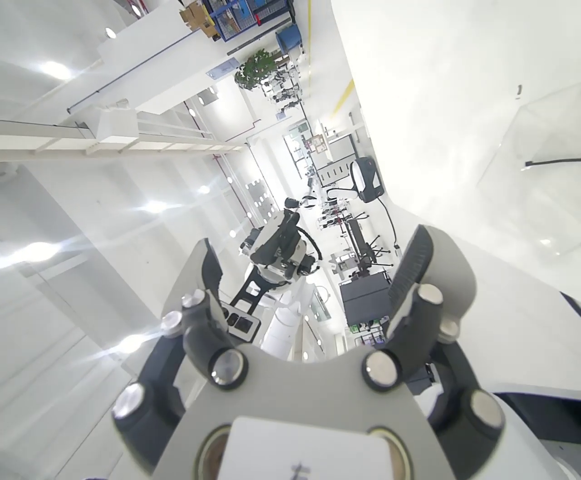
What's the depth to the spot at <362, 311>?
Options: 3.1 ft | 1.4 ft | 15.0 ft | 6.9 ft

15.0 ft

the depth at the spot at <539, 162>?
Options: 0.4 ft | 0.6 ft

0.6 ft

Next, the distance between the spot at <391, 171> and the spot at <176, 201>.
Options: 20.4 ft | 75.8 ft | 39.3 ft

20.4 ft

